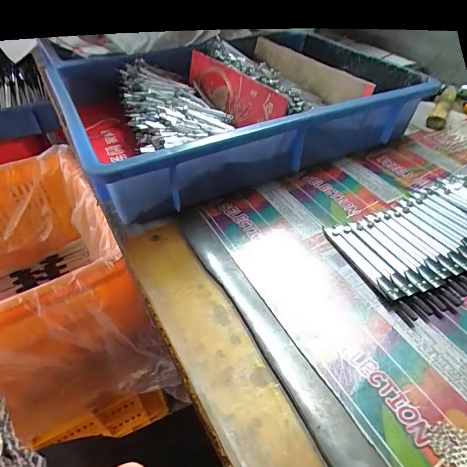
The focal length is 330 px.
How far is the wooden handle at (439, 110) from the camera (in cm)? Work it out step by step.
Opposite edges: (450, 85), (433, 129)
Physical span ≈ 7.4 cm
Apparent span = sqrt((450 - 433)^2 + (129 - 85)^2) = 47 px
Depth = focal length * physical span / apparent span = 330 * 7.4 / 47 = 52.0 cm
